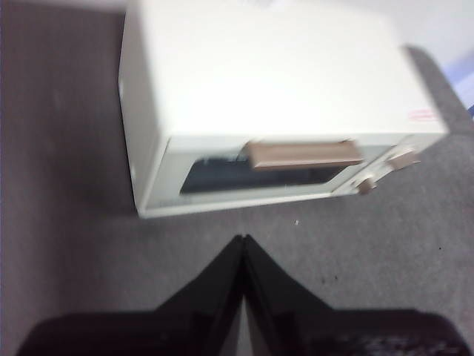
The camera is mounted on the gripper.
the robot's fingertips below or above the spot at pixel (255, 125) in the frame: below
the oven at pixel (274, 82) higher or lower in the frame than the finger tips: higher
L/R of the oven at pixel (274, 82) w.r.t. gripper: right
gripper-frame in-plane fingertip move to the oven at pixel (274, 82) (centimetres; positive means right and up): 3.2, 4.2
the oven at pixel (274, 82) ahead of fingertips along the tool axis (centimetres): 25.1
